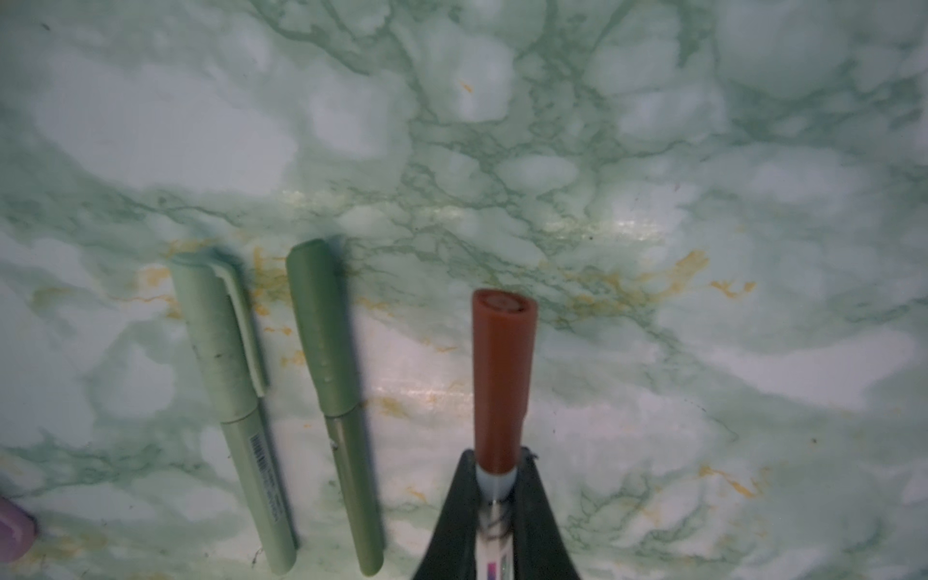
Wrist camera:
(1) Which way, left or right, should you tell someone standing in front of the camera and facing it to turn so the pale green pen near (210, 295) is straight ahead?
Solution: Right.
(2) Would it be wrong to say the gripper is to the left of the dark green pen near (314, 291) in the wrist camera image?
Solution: Yes.
